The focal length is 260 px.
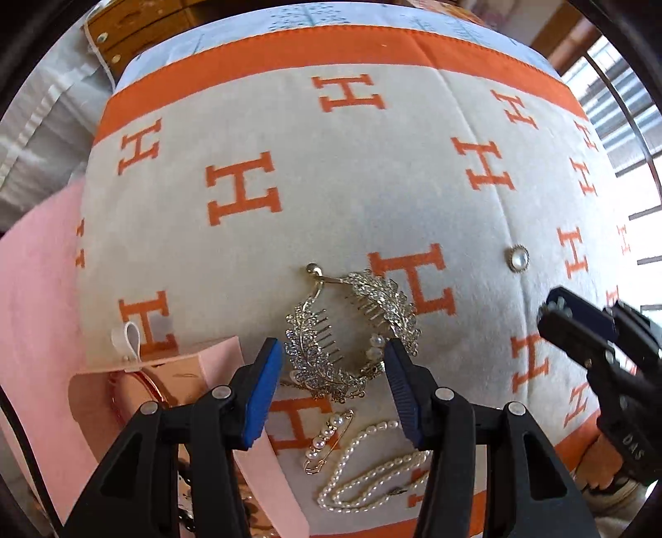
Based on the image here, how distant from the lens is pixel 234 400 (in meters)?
0.075

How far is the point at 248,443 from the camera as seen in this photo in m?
0.064

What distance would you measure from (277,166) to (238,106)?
0.225ft

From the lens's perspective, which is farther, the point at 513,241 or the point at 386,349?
the point at 513,241

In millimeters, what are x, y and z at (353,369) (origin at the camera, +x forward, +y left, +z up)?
(135, -13, -49)

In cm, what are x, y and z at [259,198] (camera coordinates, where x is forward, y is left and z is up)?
(14.3, 4.2, 4.9)

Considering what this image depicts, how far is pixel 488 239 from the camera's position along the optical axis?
0.145 metres

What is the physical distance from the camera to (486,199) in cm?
14.7

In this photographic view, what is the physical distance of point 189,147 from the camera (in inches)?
5.68

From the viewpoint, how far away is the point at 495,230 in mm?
146

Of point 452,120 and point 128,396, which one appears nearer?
point 128,396

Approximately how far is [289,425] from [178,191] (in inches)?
6.51

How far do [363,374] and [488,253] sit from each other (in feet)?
0.363

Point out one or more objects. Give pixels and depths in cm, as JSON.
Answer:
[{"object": "blanket", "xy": [289, 166], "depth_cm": 14.5}, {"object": "rhinestone hair comb", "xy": [351, 335], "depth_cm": 13.8}]

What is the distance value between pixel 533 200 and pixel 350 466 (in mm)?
239

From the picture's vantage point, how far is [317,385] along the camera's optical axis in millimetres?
125

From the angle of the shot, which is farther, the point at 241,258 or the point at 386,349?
the point at 241,258

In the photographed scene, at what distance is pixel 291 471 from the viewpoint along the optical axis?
0.131 metres
